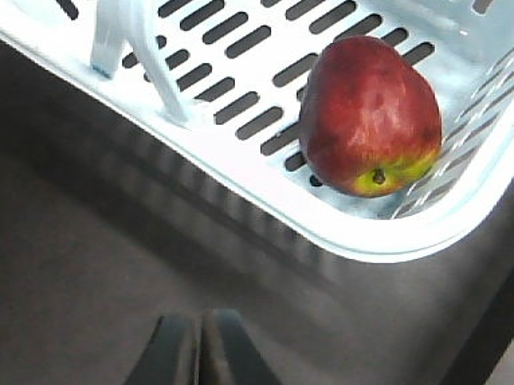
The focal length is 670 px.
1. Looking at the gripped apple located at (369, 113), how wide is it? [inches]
2.7 inches
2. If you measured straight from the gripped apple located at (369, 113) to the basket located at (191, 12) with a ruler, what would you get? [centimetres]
15.8 centimetres
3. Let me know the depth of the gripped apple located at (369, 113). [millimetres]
320 millimetres
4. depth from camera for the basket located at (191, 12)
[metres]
0.428 metres
